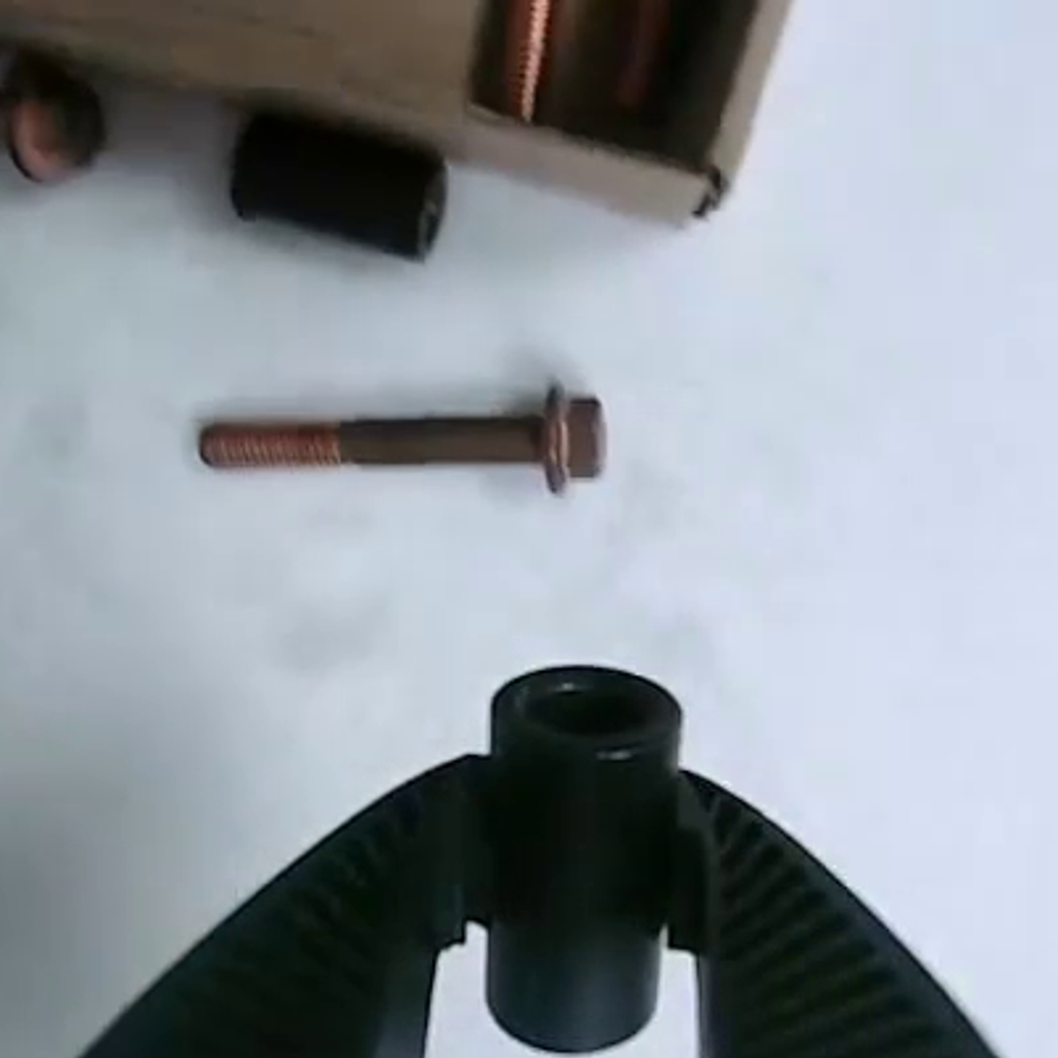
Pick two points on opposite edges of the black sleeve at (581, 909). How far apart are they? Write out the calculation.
True size ≈ 4.3 cm
Edges: (575, 1054), (593, 669)
Size in the image = √((593 - 575)² + (1054 - 669)²) = 385 px
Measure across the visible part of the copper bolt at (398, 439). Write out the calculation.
True size ≈ 7.5 cm
Edges: (199, 439), (605, 439)
Size in the image = 605 - 199 = 406 px
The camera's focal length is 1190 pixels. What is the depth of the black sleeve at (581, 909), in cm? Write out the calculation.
Depth = focal length × true size / size in the image = 1190 × 4.3 / 385 = 13.3 cm
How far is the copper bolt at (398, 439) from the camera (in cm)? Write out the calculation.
Depth = focal length × true size / size in the image = 1190 × 7.5 / 406 = 22.0 cm
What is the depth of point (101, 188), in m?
0.215
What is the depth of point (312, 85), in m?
0.179
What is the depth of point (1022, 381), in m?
0.222
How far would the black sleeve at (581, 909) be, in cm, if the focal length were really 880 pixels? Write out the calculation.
Depth = focal length × true size / size in the image = 880 × 4.3 / 385 = 9.8 cm
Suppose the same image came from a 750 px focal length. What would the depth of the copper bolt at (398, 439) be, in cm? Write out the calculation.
Depth = focal length × true size / size in the image = 750 × 7.5 / 406 = 13.9 cm
